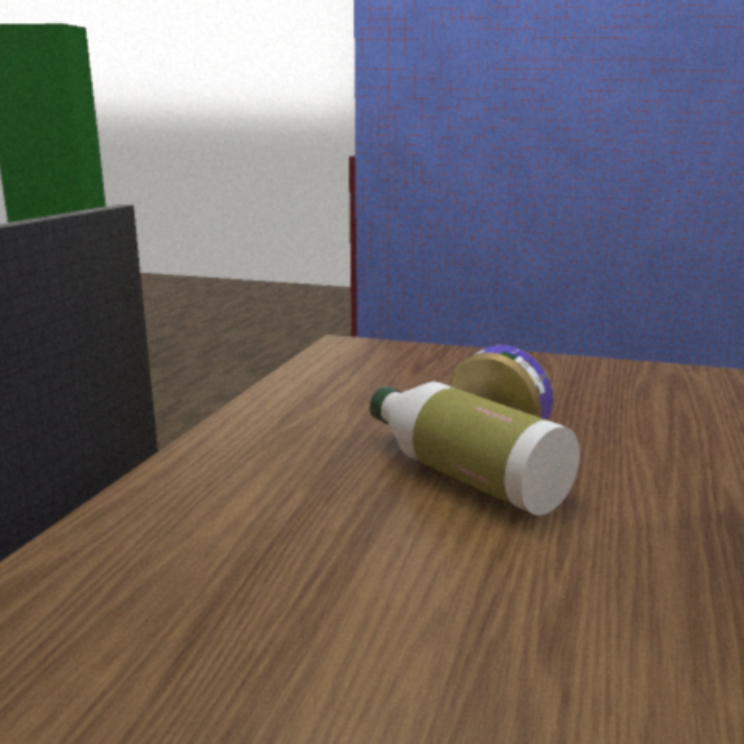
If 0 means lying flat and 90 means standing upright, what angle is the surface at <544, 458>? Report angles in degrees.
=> 90°
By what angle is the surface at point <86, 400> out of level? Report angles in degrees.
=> 90°
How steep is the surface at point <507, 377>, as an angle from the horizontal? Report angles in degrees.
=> 89°
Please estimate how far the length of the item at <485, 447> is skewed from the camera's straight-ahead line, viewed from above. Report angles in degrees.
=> 39°
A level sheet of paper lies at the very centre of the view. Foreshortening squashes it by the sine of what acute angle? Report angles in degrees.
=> 18°
